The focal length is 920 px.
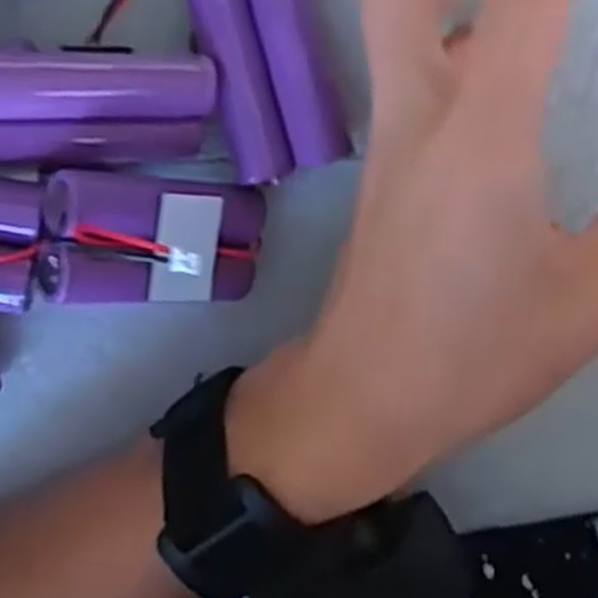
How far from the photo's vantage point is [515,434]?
30.0 cm

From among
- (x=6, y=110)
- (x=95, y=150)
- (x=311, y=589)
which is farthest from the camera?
(x=311, y=589)

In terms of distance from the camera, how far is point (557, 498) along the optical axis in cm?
30.3

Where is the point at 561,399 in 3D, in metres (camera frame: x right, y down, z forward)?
(0.081, 0.030, 0.296)

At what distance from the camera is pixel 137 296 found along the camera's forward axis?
0.826 ft

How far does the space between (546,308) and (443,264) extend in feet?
0.085

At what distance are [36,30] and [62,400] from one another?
0.120m

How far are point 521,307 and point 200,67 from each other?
111 millimetres

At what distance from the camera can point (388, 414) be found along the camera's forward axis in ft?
0.756

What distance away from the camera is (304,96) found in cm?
26.7

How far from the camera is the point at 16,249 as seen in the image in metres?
0.246

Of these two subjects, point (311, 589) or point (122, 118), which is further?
point (311, 589)

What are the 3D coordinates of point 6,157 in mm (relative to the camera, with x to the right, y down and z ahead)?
(-82, -39, 250)

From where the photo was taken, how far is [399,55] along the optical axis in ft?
0.712

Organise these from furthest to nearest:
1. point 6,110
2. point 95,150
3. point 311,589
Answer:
point 311,589 > point 95,150 > point 6,110

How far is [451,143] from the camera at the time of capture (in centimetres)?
21.0

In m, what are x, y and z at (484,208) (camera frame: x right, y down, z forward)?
(0.042, -0.021, 0.212)

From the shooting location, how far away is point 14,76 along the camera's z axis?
0.779ft

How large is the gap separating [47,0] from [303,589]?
0.204 metres

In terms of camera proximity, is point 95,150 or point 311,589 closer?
point 95,150

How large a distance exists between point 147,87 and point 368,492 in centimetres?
12.4

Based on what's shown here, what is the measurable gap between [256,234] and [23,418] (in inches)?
3.93

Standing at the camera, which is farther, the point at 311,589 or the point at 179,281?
the point at 311,589
